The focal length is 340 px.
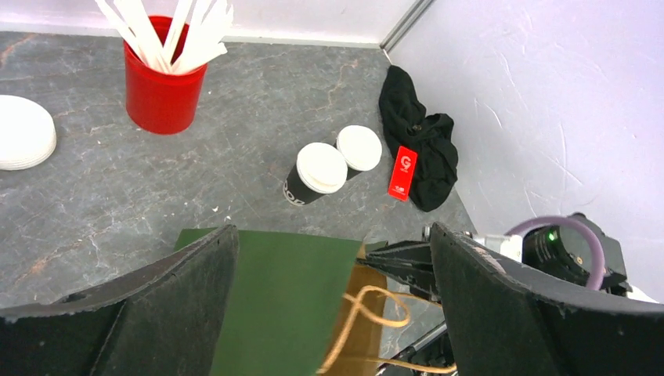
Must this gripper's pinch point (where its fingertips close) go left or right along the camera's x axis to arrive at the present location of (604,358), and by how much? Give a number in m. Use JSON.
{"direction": "right", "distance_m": 0.045}

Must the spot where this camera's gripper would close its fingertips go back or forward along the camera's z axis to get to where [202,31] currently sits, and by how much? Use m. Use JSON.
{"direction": "forward", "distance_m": 0.314}

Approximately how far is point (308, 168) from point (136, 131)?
287mm

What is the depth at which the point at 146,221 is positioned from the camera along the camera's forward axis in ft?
1.648

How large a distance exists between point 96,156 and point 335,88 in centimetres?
50.9

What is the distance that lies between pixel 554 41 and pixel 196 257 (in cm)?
82.0

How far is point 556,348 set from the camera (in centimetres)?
6.4

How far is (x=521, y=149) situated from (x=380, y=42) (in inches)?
19.33

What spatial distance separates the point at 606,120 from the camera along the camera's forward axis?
0.644 meters

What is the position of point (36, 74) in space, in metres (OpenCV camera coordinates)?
(-0.453, -0.172, 0.505)

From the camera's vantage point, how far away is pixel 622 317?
0.163ft

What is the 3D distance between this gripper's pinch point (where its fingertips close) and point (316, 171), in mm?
400

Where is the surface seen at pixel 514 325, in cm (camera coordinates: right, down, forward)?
(4.2, 3.2, 7.9)

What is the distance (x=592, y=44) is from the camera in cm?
63.6

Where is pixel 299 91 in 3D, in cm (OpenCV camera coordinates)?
(-8.4, -21.7, 75.1)

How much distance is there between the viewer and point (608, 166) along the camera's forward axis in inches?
25.84

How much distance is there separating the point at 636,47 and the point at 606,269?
1.769ft

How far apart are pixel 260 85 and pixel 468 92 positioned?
51.2 cm

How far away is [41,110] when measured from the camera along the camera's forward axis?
1.483ft

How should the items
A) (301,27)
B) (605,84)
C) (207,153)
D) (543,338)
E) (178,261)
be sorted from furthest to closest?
(301,27)
(605,84)
(207,153)
(178,261)
(543,338)

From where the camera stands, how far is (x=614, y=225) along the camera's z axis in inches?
26.32

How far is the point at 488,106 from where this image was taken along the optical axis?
2.673ft

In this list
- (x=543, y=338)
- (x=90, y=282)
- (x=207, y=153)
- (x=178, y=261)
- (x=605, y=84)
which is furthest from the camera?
(x=605, y=84)

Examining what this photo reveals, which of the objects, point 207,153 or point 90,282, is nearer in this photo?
point 90,282

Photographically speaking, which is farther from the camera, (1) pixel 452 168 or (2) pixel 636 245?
(1) pixel 452 168

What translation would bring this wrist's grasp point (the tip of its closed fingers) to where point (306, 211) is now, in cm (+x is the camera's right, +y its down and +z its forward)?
(-5.6, 2.4, 49.3)

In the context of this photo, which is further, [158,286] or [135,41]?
[135,41]
